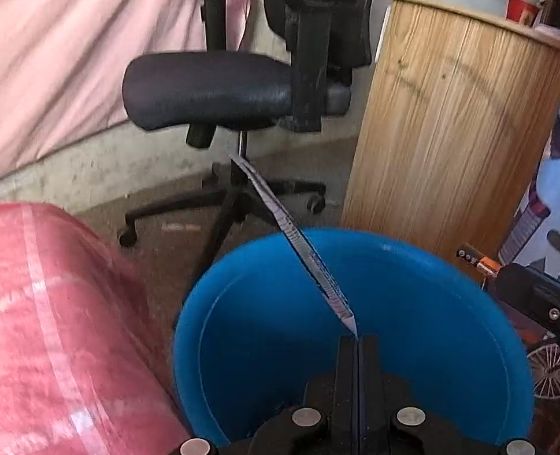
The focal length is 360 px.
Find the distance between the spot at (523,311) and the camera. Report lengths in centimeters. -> Its depth is about 12.2 centimeters.
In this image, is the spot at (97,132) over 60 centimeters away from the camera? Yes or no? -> yes
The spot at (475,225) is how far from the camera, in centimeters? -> It's 55.7 centimeters away.
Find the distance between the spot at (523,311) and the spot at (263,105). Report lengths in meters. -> Around 0.522 meters.
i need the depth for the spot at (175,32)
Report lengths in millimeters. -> Close to 934 millimeters.
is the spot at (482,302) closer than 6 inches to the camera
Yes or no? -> no
